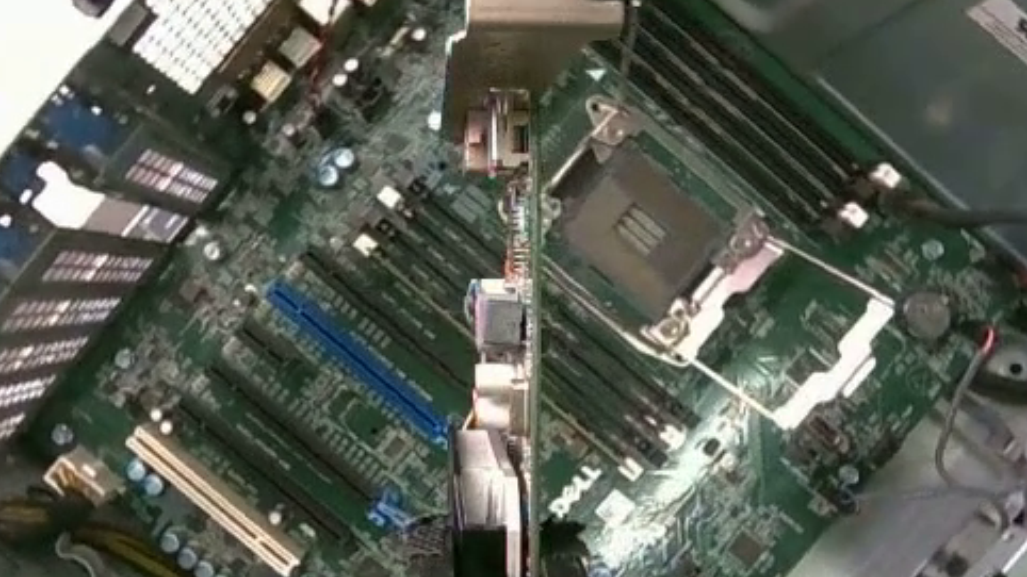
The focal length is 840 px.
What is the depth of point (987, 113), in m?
0.28
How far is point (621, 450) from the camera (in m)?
0.35
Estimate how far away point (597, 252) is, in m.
0.35
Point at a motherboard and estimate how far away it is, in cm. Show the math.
Pixel: (275, 392)
Edge pixels: (246, 117), (793, 565)
Apparent span = sqrt((793 - 246)^2 + (565 - 117)^2) = 707 px
True span: about 29.4 cm
Depth = focal length * true span / apparent span = 840 * 29.4 / 707 = 34.9 cm
